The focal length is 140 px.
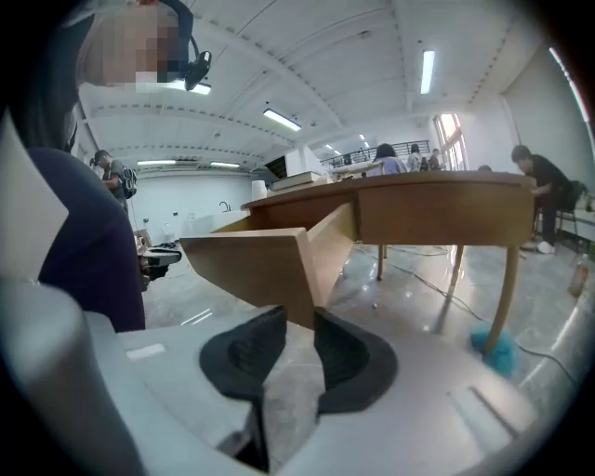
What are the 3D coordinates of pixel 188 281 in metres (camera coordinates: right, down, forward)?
(-0.964, 0.378, 1.020)

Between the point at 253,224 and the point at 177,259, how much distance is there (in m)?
0.253

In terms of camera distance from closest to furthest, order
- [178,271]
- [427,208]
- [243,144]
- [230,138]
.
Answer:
[427,208], [178,271], [230,138], [243,144]

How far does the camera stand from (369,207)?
0.815 ft

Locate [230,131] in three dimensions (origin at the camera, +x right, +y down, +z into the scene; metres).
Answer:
(-1.821, -2.841, 3.006)

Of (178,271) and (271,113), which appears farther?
(271,113)

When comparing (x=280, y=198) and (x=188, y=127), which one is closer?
(x=280, y=198)

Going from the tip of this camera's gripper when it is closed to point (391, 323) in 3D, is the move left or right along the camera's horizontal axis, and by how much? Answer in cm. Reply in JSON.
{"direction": "right", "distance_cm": 34.2}

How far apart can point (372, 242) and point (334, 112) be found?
14.093ft

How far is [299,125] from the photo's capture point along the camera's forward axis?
9.976ft

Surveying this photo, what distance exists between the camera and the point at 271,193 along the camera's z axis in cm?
51.8

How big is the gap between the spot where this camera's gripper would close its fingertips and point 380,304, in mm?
577

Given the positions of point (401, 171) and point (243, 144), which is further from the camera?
point (243, 144)

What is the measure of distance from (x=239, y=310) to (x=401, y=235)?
0.722m

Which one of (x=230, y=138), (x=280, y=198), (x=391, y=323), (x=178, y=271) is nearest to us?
(x=280, y=198)

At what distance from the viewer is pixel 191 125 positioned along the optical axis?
229.8 centimetres

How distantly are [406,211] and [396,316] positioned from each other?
438 mm

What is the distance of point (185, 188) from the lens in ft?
13.632

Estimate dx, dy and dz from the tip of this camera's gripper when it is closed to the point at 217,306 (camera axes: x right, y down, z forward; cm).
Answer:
(-43.1, 31.5, 54.8)

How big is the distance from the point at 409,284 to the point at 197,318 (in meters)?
1.052

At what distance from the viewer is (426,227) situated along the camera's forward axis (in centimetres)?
20.3

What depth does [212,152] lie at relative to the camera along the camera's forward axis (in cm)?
375.3

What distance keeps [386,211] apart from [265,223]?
35.8 cm

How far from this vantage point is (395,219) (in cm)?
23.0

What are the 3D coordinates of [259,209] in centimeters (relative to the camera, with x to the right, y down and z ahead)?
(-12.7, -9.4, 44.9)

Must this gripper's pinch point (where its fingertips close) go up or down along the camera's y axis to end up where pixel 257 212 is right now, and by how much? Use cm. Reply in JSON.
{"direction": "up", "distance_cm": 13.8}

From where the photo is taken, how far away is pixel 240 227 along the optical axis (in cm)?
41.7
